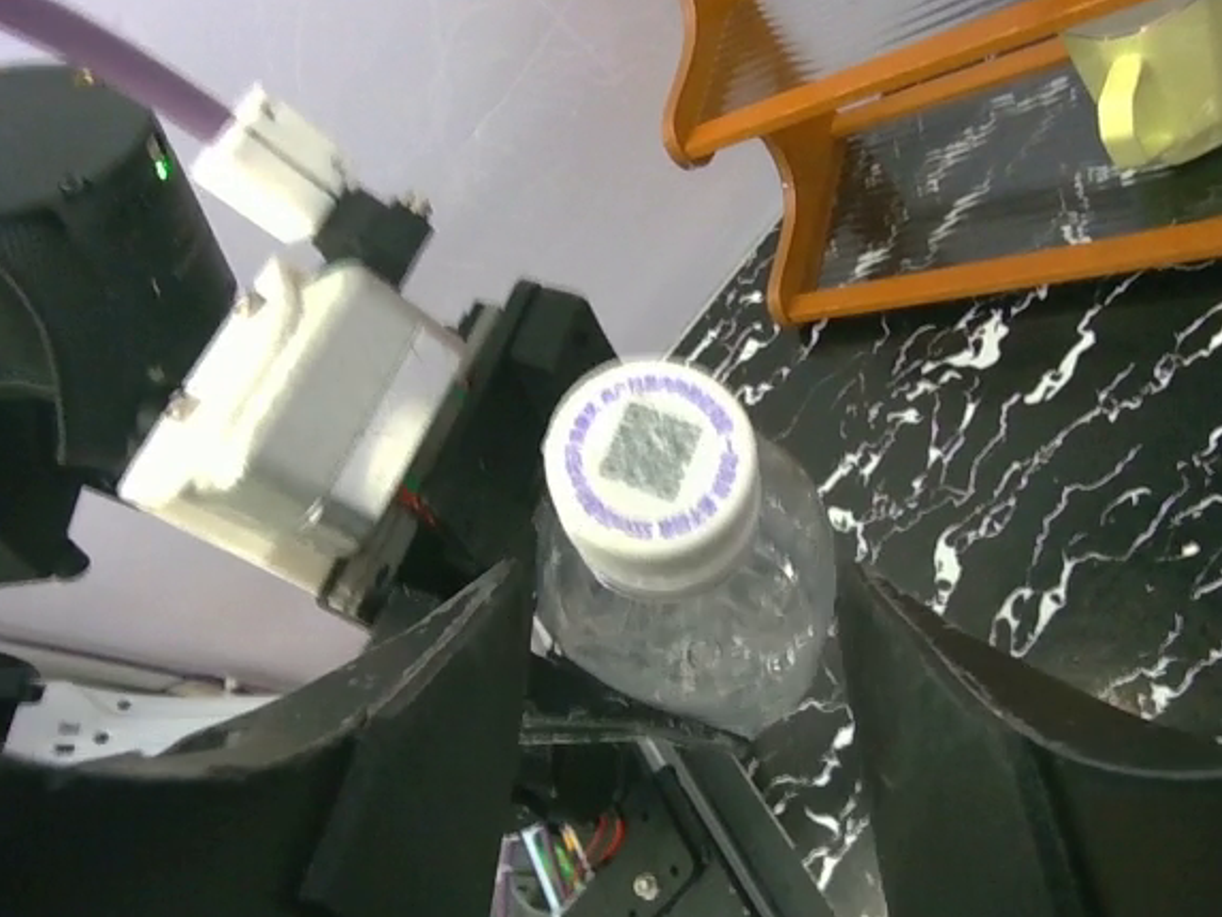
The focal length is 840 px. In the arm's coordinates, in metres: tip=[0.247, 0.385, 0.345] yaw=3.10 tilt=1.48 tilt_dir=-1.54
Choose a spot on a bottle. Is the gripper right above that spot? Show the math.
Bottle: at (687, 564)
Going straight down, the gripper lands at: (1157, 831)
Gap right in the image ~ 0.025 m, after correcting for the viewing angle (in raw pixels, the point is left of the landing spot)
Gap up in the image ~ -0.016 m, after correcting for the viewing angle (in raw pixels, the point is above the landing spot)
Image right, in the arm's axes = (cos(yaw), sin(yaw)) = (cos(3.10), sin(3.10)) = (-0.999, 0.042)
Image up, in the arm's axes = (-sin(yaw), cos(yaw)) = (-0.042, -0.999)
Move = gap right * image right + gap up * image up = 0.025 * (-0.999, 0.042) + (-0.016) * (-0.042, -0.999) = (-0.024, 0.017) m
Target = tip + move = (0.247, 0.385) + (-0.024, 0.017) = (0.223, 0.402) m
Length of the move = sqrt((-0.024)**2 + 0.017**2) = 0.029 m
Lined up (within 0.02 m)? 0.029 >= 0.02, so no
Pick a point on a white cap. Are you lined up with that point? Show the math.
White cap: at (649, 446)
Going straight down, the gripper lands at: (1157, 831)
Gap right in the image ~ 0.025 m, after correcting for the viewing angle (in raw pixels, the point is left of the landing spot)
Gap up in the image ~ -0.003 m
Image right, in the arm's axes = (cos(yaw), sin(yaw)) = (cos(3.10), sin(3.10)) = (-0.999, 0.042)
Image up, in the arm's axes = (-sin(yaw), cos(yaw)) = (-0.042, -0.999)
Move = gap right * image right + gap up * image up = 0.025 * (-0.999, 0.042) + (-0.003) * (-0.042, -0.999) = (-0.025, 0.004) m
Target = tip + move = (0.247, 0.385) + (-0.025, 0.004) = (0.222, 0.389) m
Length of the move = sqrt((-0.025)**2 + 0.004**2) = 0.025 m
Lined up (within 0.02 m)? 0.025 >= 0.02, so no
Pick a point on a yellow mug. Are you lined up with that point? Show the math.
Yellow mug: at (1171, 67)
Going straight down, the gripper lands at: (1157, 831)
Gap right in the image ~ 0.124 m
Gap up in the image ~ 0.304 m
Image right, in the arm's axes = (cos(yaw), sin(yaw)) = (cos(3.10), sin(3.10)) = (-0.999, 0.042)
Image up, in the arm's axes = (-sin(yaw), cos(yaw)) = (-0.042, -0.999)
Move = gap right * image right + gap up * image up = 0.124 * (-0.999, 0.042) + 0.304 * (-0.042, -0.999) = (-0.137, -0.298) m
Target = tip + move = (0.247, 0.385) + (-0.137, -0.298) = (0.110, 0.087) m
Length of the move = sqrt((-0.137)**2 + (-0.298)**2) = 0.328 m
Lined up (within 0.02 m)? 0.328 >= 0.02, so no
